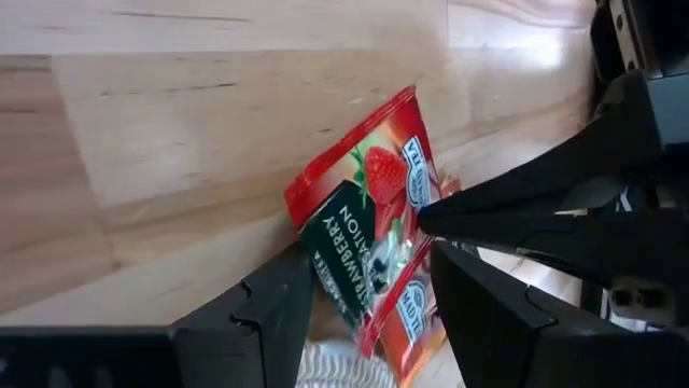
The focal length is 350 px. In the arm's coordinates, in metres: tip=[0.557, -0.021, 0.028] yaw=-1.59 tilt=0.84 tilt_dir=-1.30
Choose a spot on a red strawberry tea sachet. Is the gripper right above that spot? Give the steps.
Red strawberry tea sachet: at (362, 189)
Where the gripper would land: (364, 254)
Error right in the image: about 0.001 m
Error up in the image: about 0.021 m
Image right, in the arm's axes = (cos(yaw), sin(yaw)) = (cos(-1.59), sin(-1.59)) = (-0.019, -1.000)
Image up, in the arm's axes = (-sin(yaw), cos(yaw)) = (1.000, -0.019)
Move = error right * image right + error up * image up = 0.001 * (-0.019, -1.000) + 0.021 * (1.000, -0.019) = (0.021, -0.001) m
Goal = tip + move = (0.557, -0.021) + (0.021, -0.001) = (0.578, -0.022) m
Length of the move = sqrt(0.021^2 + (-0.001)^2) = 0.021 m
Lined up (within 0.02 m)? 0.021 >= 0.02, so no
